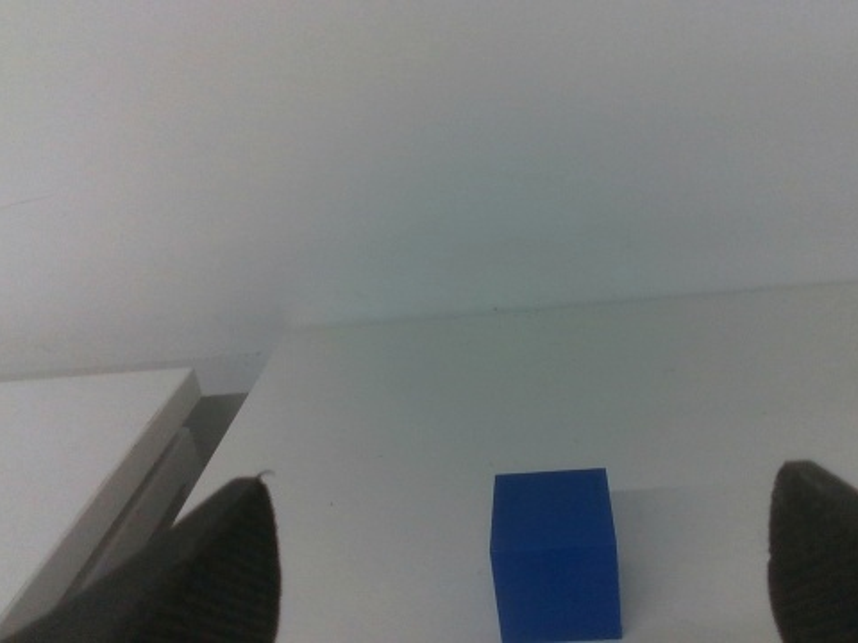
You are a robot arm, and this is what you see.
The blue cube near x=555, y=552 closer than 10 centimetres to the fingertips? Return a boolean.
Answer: false
